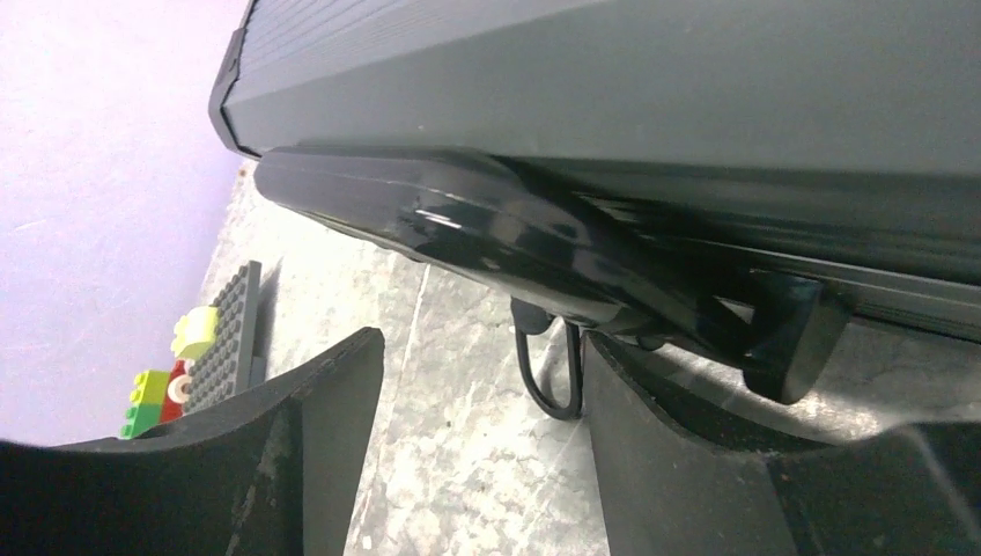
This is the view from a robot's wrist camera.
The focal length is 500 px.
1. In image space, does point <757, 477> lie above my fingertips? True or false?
false
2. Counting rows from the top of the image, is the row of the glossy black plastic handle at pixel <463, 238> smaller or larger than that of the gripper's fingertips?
smaller
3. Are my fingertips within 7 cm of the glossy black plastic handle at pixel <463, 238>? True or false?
false
